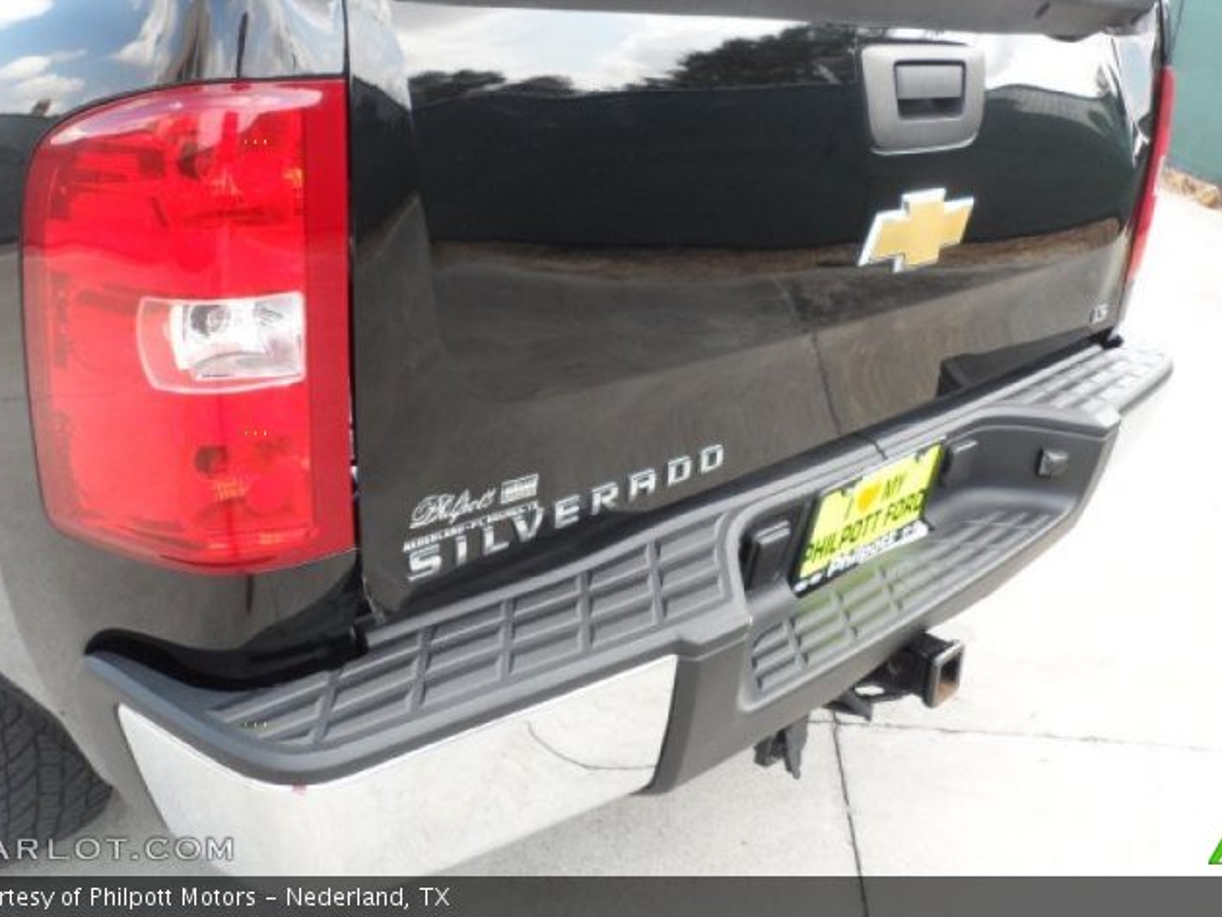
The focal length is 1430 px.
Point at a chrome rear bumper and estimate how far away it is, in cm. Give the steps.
Pixel: (616, 651)
Edges: (173, 830), (1168, 372)
Size in pixels = √((1168 − 173)² + (830 − 372)²) = 1095 px
Real size ≈ 126.4 cm
Distance = focal length × real size ÷ size in pixels = 1430 × 126.4 ÷ 1095 = 165.1 cm
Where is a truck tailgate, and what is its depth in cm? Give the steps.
Pixel: (698, 206)
Edges: (354, 311), (1153, 72)
Size in pixels = √((1153 − 354)² + (311 − 72)²) = 834 px
Real size ≈ 101.2 cm
Distance = focal length × real size ÷ size in pixels = 1430 × 101.2 ÷ 834 = 173.5 cm
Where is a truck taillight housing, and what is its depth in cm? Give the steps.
Pixel: (195, 325)
Edges: (191, 88), (195, 566)
Size in pixels = √((195 − 191)² + (566 − 88)²) = 478 px
Real size ≈ 48.1 cm
Distance = focal length × real size ÷ size in pixels = 1430 × 48.1 ÷ 478 = 143.9 cm
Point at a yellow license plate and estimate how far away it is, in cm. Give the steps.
Pixel: (867, 519)
Edges: (793, 581), (939, 457)
Size in pixels = √((939 − 793)² + (581 − 457)²) = 192 px
Real size ≈ 27.7 cm
Distance = focal length × real size ÷ size in pixels = 1430 × 27.7 ÷ 192 = 206.3 cm
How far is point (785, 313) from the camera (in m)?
1.890
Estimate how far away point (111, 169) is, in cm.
140.4
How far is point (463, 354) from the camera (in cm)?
157.0
